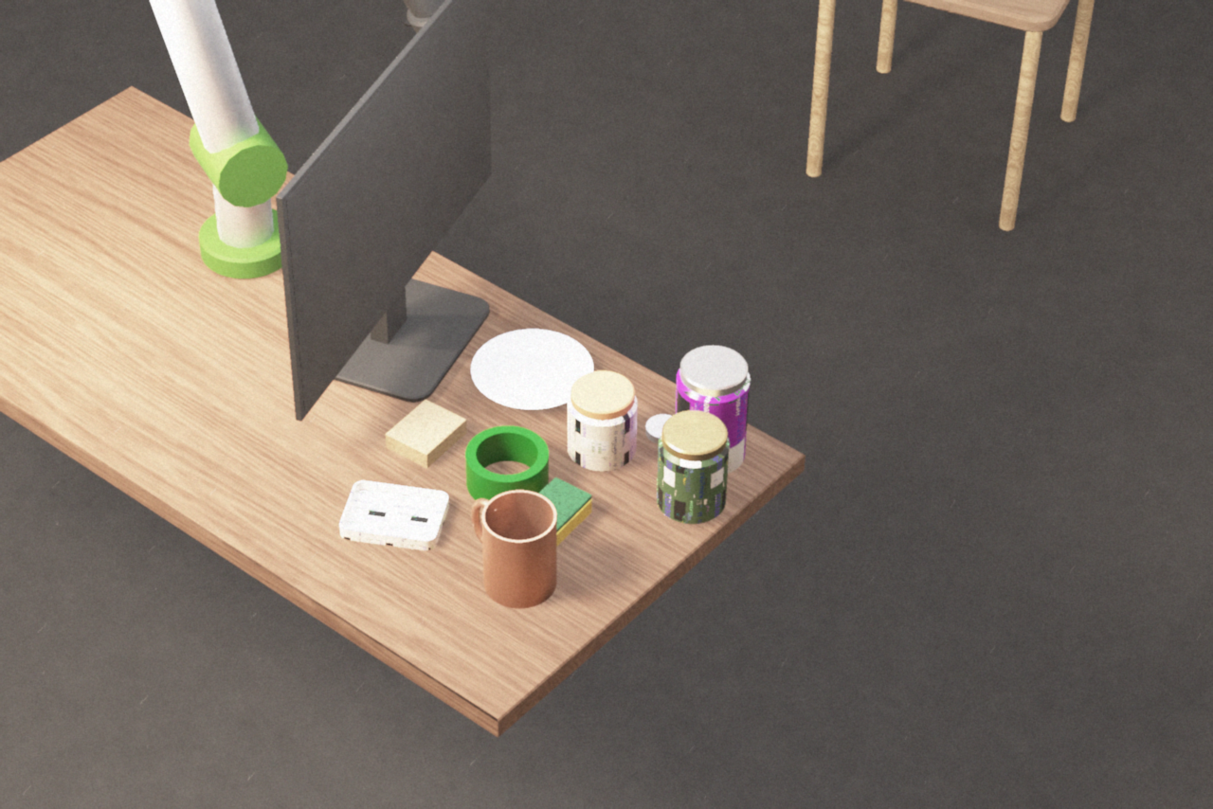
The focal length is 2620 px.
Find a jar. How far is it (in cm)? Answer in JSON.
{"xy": [602, 421], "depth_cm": 317.3}
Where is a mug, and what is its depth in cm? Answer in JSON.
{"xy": [517, 548], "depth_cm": 298.8}
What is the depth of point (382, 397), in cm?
332.9
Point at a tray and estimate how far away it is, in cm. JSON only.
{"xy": [394, 515], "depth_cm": 316.3}
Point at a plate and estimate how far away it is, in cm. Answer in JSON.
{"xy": [530, 368], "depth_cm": 336.7}
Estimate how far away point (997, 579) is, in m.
4.131
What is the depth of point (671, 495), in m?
3.135
